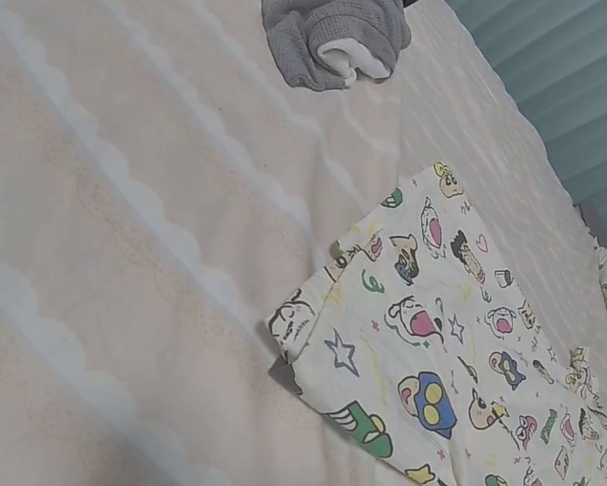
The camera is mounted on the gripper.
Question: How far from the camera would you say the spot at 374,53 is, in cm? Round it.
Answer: approximately 39 cm

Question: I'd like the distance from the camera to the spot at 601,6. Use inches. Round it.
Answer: approximately 40 in

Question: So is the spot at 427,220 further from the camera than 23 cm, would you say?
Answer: yes

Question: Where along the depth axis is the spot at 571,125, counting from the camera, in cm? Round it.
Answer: approximately 131 cm

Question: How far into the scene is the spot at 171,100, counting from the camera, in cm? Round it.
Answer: approximately 24 cm

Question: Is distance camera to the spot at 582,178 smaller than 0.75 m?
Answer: no

